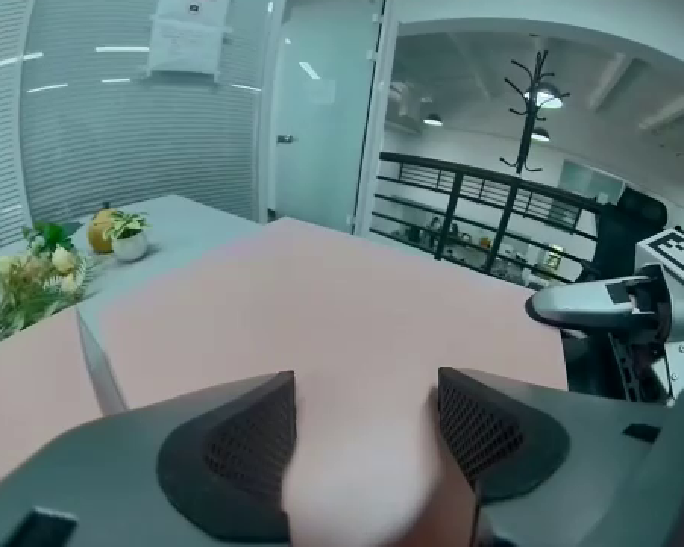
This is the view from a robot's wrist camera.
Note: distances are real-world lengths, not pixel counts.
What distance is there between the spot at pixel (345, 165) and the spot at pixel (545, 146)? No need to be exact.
about 454 centimetres

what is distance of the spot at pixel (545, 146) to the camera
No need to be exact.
about 316 centimetres

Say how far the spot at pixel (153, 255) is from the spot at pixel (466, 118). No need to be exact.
about 520 centimetres

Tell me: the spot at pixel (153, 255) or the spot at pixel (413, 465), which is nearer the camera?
the spot at pixel (413, 465)

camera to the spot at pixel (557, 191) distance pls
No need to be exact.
about 107 centimetres

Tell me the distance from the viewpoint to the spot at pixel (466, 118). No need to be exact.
about 357 centimetres

